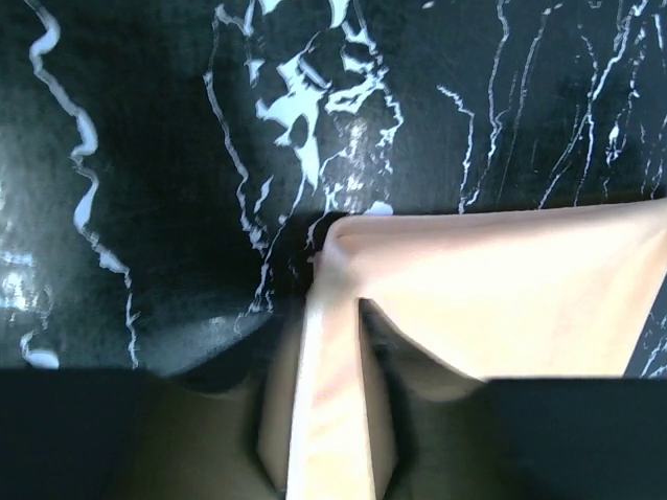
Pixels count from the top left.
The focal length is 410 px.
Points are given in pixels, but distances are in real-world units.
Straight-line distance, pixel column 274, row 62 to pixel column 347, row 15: 2.6 cm.
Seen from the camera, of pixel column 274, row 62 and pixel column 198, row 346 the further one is pixel column 198, row 346.
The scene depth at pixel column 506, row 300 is 20.7 cm.
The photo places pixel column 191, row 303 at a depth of 13.6 cm.
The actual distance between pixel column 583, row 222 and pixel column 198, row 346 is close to 19.4 cm.
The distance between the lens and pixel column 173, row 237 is 12.4 cm.
